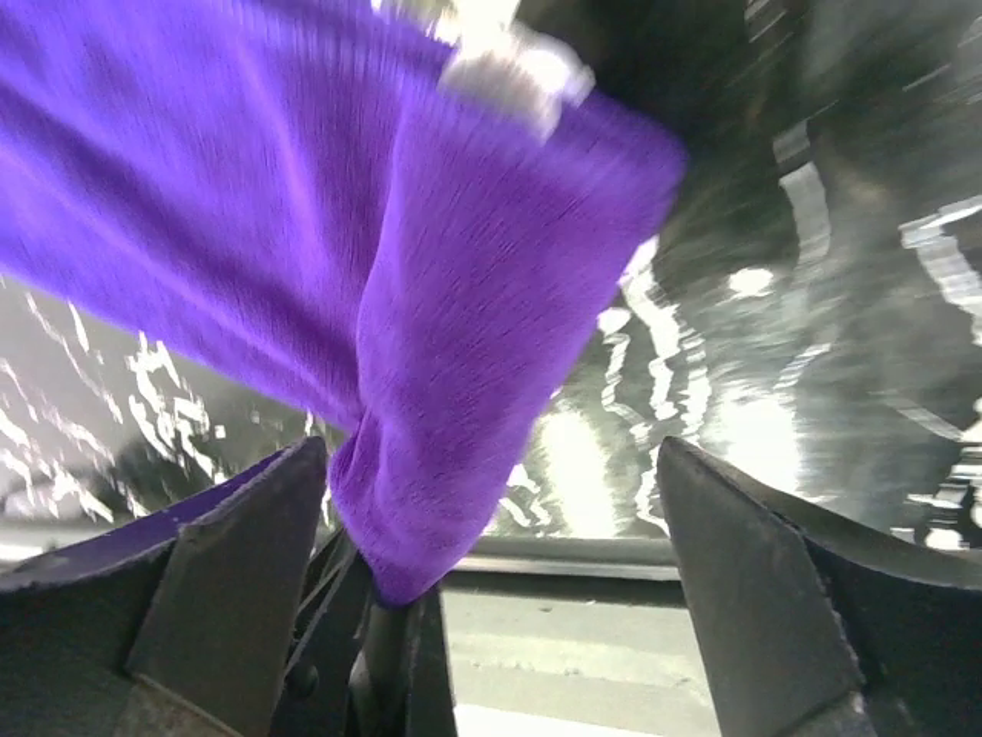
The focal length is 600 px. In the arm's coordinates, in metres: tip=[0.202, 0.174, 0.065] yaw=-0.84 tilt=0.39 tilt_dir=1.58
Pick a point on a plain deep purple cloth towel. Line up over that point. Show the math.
Plain deep purple cloth towel: at (253, 183)
Spot straight below the gripper: (493, 446)
Error right in the picture: about -0.085 m
Error up in the picture: about 0.047 m
Picture right, in the arm's axes = (cos(yaw), sin(yaw)) = (cos(-0.84), sin(-0.84)) = (0.667, -0.745)
Picture up, in the arm's axes = (-sin(yaw), cos(yaw)) = (0.745, 0.667)
Move = error right * picture right + error up * picture up = -0.085 * (0.667, -0.745) + 0.047 * (0.745, 0.667) = (-0.022, 0.095) m
Goal = tip + move = (0.202, 0.174) + (-0.022, 0.095) = (0.180, 0.269) m
Distance to move = sqrt((-0.022)^2 + 0.095^2) = 0.098 m
Lined up before moving (within 0.02 m)? 0.098 >= 0.02, so no
